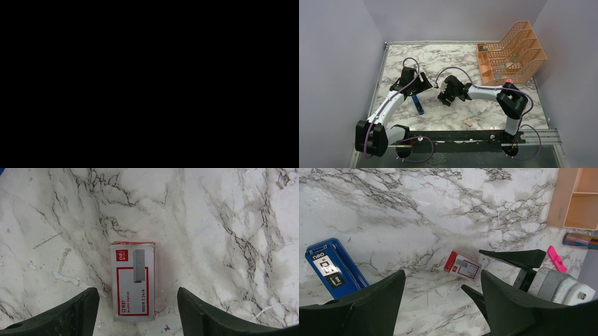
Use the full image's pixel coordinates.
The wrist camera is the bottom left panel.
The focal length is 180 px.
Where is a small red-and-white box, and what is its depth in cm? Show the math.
Location: (132, 280)
Opposite edges: (132, 242), (132, 321)
Apparent size = 321 - 242 = 79 px
Actual size ≈ 6.9 cm
Depth = focal length × actual size / apparent size = 180 × 6.9 / 79 = 15.7 cm
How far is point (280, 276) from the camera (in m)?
0.167
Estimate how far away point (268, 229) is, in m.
0.161
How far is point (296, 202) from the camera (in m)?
0.157
